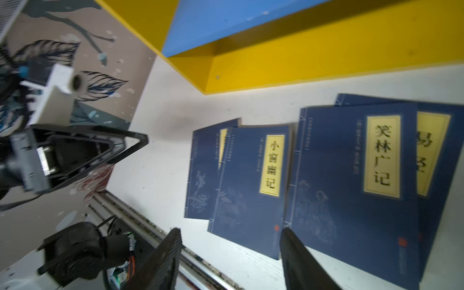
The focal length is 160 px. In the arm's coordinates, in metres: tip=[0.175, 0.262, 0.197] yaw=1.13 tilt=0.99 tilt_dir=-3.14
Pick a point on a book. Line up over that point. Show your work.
Book: at (247, 221)
Going straight down, the gripper lands at: (296, 222)
Error right in the picture: about -0.076 m
Error up in the picture: about 0.001 m
Picture right, in the arm's axes = (cos(yaw), sin(yaw)) = (cos(1.13), sin(1.13)) = (0.427, 0.904)
Picture up, in the arm's axes = (-sin(yaw), cos(yaw)) = (-0.904, 0.427)
Move = error right * picture right + error up * picture up = -0.076 * (0.427, 0.904) + 0.001 * (-0.904, 0.427) = (-0.033, -0.068) m
Target = tip + move = (0.175, 0.262) + (-0.033, -0.068) = (0.142, 0.194) m
Distance to move = sqrt((-0.033)^2 + (-0.068)^2) = 0.076 m
Already lined up (within 0.02 m)? 0.076 >= 0.02, so no
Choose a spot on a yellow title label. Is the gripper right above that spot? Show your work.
Yellow title label: at (223, 131)
Going straight down, the gripper lands at: (296, 222)
Error right in the picture: about -0.127 m
Error up in the picture: about 0.163 m
Picture right, in the arm's axes = (cos(yaw), sin(yaw)) = (cos(1.13), sin(1.13)) = (0.427, 0.904)
Picture up, in the arm's axes = (-sin(yaw), cos(yaw)) = (-0.904, 0.427)
Move = error right * picture right + error up * picture up = -0.127 * (0.427, 0.904) + 0.163 * (-0.904, 0.427) = (-0.202, -0.045) m
Target = tip + move = (0.175, 0.262) + (-0.202, -0.045) = (-0.027, 0.217) m
Distance to move = sqrt((-0.202)^2 + (-0.045)^2) = 0.207 m
Lined up (within 0.02 m)? 0.207 >= 0.02, so no
